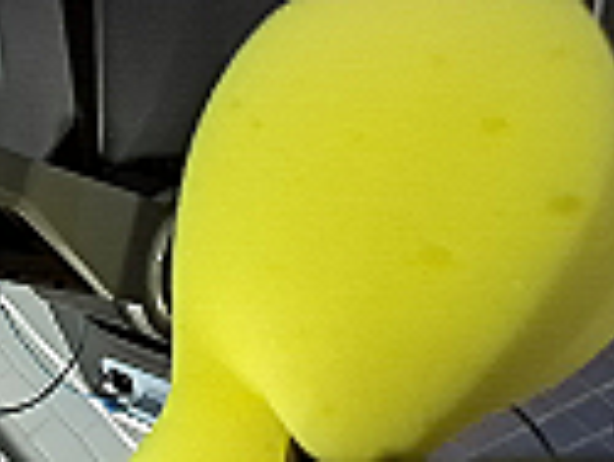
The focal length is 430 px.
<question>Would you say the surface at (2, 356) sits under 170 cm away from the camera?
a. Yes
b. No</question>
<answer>a.</answer>
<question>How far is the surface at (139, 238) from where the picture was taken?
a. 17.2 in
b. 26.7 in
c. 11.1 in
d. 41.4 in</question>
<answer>c.</answer>
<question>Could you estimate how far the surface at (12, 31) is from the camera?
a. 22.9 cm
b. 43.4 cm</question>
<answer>b.</answer>
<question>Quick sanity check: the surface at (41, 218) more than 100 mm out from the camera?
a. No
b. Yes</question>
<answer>b.</answer>
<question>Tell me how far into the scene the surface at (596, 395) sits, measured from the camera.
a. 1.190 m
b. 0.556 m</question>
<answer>b.</answer>
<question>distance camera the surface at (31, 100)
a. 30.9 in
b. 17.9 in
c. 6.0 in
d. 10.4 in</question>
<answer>b.</answer>
